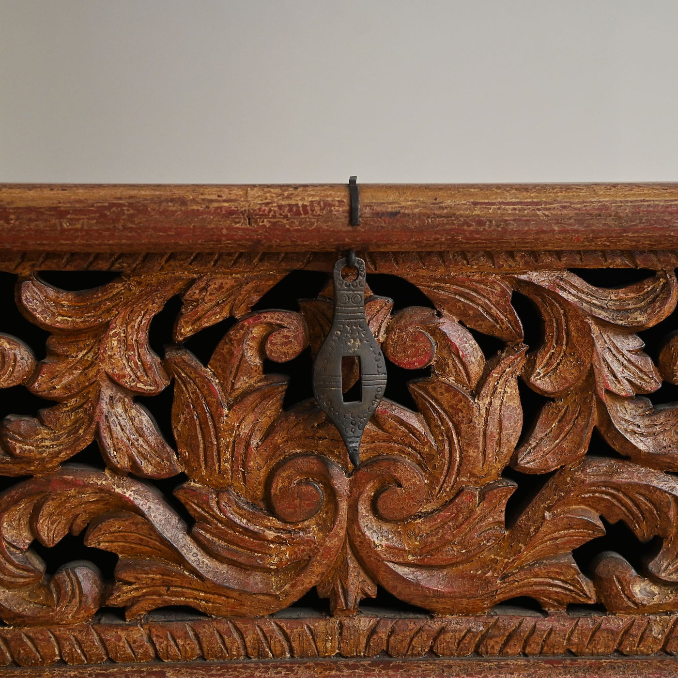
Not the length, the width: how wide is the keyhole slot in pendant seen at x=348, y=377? around 15 mm
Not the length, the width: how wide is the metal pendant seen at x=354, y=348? around 45 mm
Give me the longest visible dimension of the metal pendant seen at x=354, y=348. around 138 mm
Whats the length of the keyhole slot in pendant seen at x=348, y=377 around 33 mm
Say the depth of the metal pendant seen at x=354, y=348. around 731 mm
